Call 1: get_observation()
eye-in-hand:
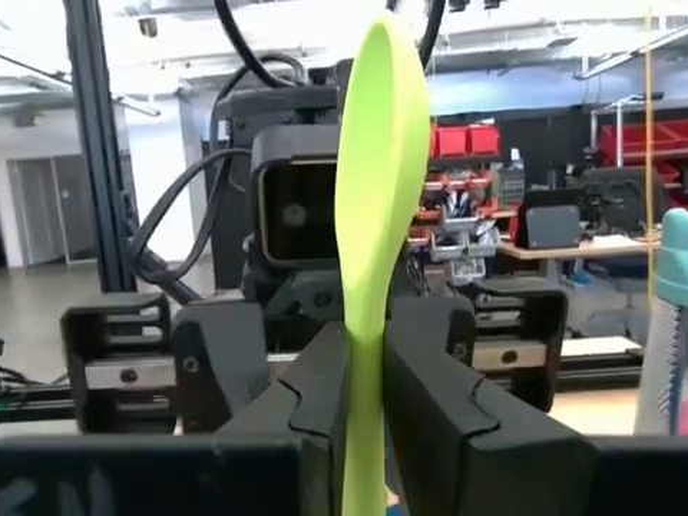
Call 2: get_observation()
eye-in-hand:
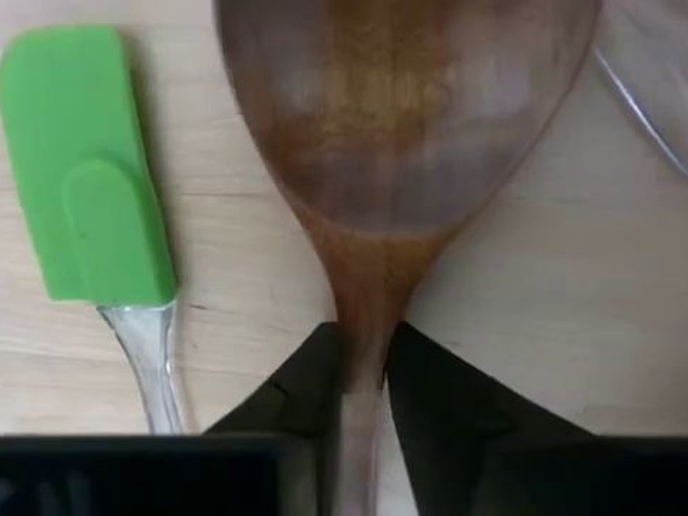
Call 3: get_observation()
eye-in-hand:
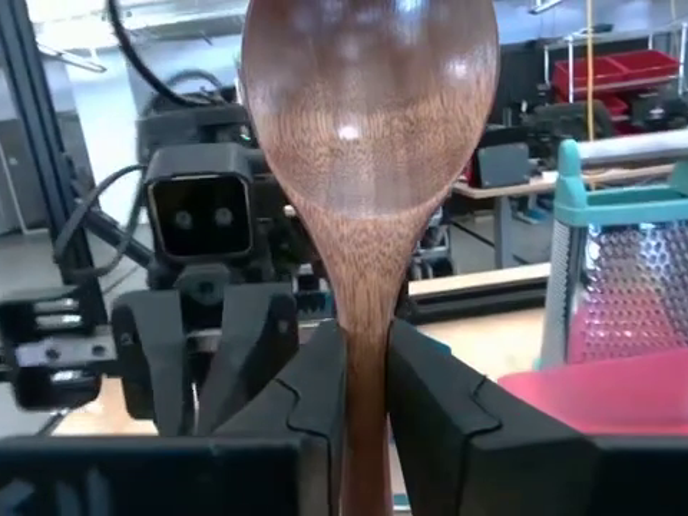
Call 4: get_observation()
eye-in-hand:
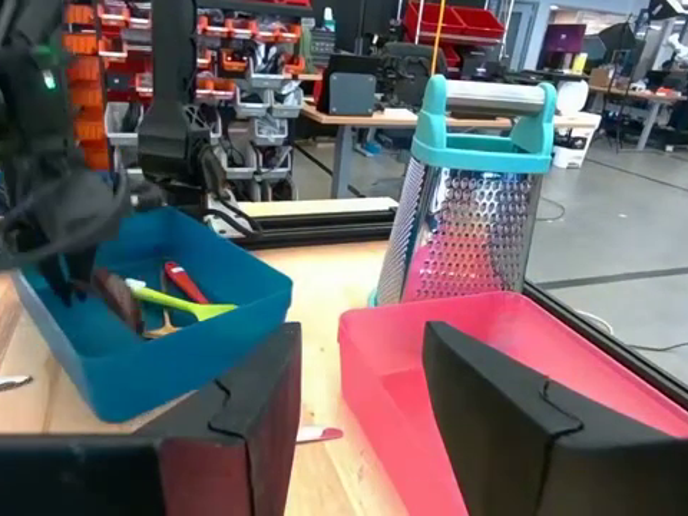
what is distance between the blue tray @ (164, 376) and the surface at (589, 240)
310.8 cm

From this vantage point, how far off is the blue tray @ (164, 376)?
33.8 cm

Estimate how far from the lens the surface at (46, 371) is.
36.3 cm

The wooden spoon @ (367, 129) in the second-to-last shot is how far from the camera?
9.7 cm

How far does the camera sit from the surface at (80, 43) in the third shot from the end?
8.3 cm

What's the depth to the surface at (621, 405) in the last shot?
35.0 cm

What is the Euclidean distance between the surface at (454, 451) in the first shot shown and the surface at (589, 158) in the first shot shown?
443.0 cm

